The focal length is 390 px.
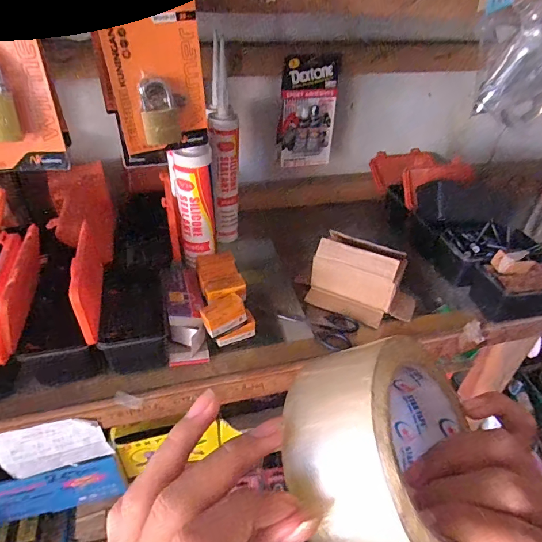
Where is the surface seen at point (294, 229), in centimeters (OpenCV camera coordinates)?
(5.0, -8.8, 83.4)

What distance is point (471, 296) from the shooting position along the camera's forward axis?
595 mm

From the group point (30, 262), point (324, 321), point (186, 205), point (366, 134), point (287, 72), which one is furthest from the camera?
point (366, 134)

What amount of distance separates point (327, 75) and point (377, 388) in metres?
0.609

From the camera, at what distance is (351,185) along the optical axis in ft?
2.690

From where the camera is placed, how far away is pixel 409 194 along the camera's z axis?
69.7 cm

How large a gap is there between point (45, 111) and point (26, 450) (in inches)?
15.86

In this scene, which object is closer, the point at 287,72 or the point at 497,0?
the point at 497,0

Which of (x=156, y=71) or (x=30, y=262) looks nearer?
(x=156, y=71)

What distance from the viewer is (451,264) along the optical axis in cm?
62.6

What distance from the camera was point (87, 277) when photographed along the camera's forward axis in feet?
1.434

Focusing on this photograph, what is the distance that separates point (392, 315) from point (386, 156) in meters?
0.404

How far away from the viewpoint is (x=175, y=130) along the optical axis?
0.917ft

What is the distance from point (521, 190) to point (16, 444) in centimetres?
107.6

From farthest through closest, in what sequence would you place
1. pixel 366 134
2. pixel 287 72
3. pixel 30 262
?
1. pixel 366 134
2. pixel 287 72
3. pixel 30 262

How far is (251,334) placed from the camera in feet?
1.704

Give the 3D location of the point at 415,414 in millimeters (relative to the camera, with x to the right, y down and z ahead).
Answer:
(83, 82, 223)

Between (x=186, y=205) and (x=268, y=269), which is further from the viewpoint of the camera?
(x=268, y=269)

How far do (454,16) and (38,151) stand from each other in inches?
25.41

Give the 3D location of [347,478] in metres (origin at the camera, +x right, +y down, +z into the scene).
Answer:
(0.034, 0.091, 0.170)

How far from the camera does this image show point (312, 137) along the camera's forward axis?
69.6cm

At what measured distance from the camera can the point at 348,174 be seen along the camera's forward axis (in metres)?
0.828

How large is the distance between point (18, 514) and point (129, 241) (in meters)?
0.439
